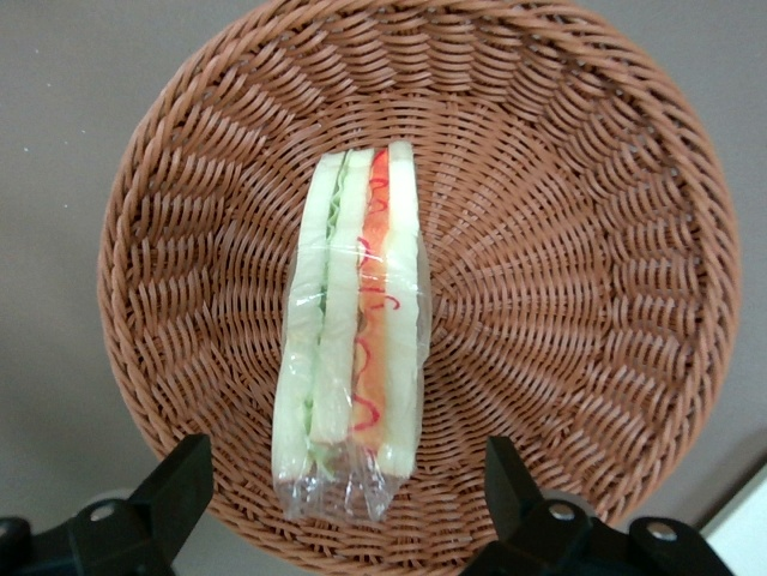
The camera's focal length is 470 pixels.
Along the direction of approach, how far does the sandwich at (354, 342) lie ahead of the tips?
roughly 0.7 cm

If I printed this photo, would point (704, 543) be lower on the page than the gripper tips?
yep

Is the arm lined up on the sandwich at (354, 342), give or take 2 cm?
nope

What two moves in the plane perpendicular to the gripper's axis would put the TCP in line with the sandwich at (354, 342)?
right by 0.1 cm, up by 3.5 cm

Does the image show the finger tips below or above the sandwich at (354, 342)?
below

